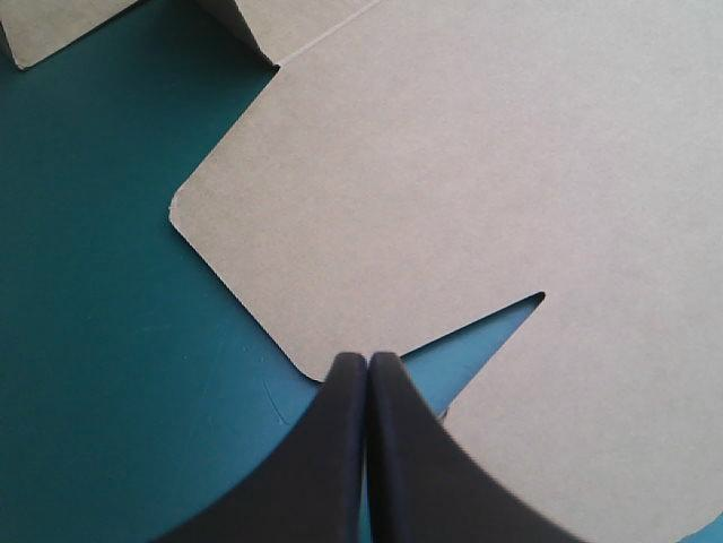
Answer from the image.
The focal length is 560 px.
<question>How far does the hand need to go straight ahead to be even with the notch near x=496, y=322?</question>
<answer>Approx. 10.8 cm.</answer>
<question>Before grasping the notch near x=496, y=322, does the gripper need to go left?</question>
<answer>Nope.</answer>
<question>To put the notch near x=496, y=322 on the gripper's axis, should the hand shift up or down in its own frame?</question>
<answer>Down.</answer>
